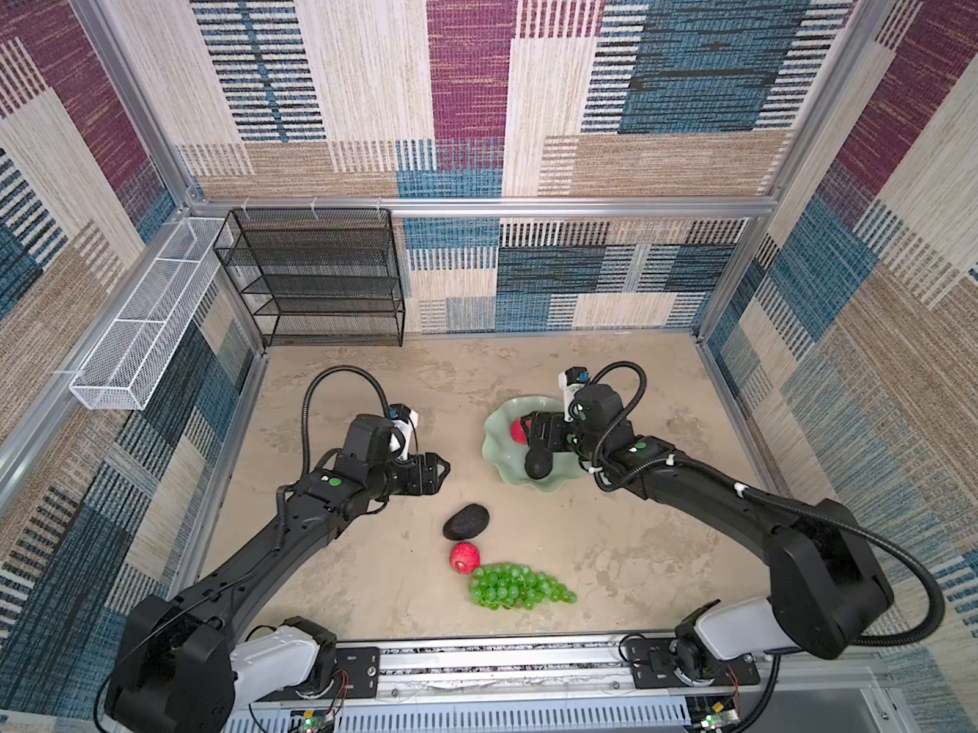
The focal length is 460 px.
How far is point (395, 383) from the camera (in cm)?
115.2
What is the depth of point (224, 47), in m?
0.75
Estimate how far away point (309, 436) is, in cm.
69.1
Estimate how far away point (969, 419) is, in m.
0.61
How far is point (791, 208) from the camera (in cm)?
93.4
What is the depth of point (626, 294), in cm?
119.1
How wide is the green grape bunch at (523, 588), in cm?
7.2
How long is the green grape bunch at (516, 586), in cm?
17.0
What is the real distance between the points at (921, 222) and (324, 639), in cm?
103.7
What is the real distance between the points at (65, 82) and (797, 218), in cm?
126.3
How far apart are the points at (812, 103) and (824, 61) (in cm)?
6.3
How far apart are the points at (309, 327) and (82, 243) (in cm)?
56.9
